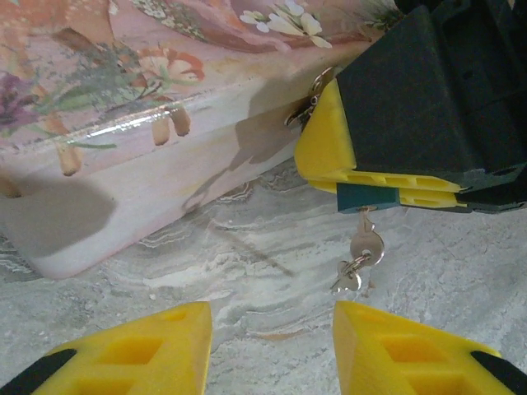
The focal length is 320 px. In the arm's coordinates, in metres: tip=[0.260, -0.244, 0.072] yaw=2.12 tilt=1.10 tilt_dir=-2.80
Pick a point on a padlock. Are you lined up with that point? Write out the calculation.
Padlock: at (364, 197)
Where the gripper would land if lowered straight down: (217, 350)
Error right in the image ≈ 0.038 m
Error up in the image ≈ 0.046 m
Image right, in the arm's axes = (cos(yaw), sin(yaw)) = (cos(2.12), sin(2.12)) = (-0.522, 0.853)
Image up, in the arm's axes = (-sin(yaw), cos(yaw)) = (-0.853, -0.522)
Move = error right * image right + error up * image up = 0.038 * (-0.522, 0.853) + 0.046 * (-0.853, -0.522) = (-0.059, 0.008) m
Target = tip + move = (0.260, -0.244) + (-0.059, 0.008) = (0.201, -0.236) m
Length of the move = sqrt((-0.059)^2 + 0.008^2) = 0.060 m
Lined up (within 0.02 m)? 0.060 >= 0.02, so no
